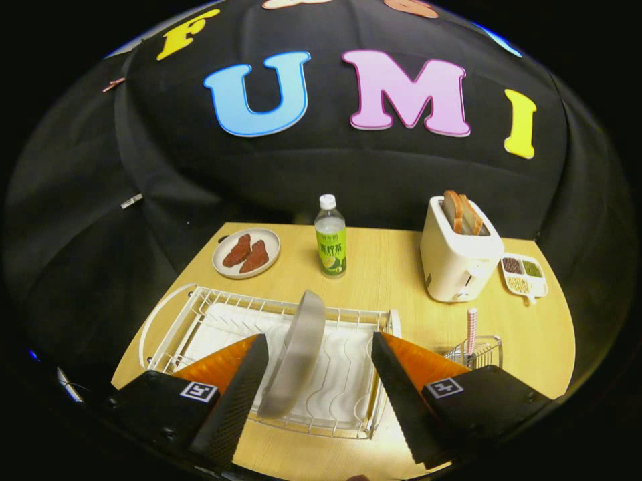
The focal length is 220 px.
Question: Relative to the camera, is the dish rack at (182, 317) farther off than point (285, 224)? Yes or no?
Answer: no

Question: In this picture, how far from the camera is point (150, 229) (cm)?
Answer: 75.0 cm

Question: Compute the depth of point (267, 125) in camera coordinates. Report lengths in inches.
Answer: 20.6 in

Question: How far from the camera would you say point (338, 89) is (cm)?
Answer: 43.3 cm

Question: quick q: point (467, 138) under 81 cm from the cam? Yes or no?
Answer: yes

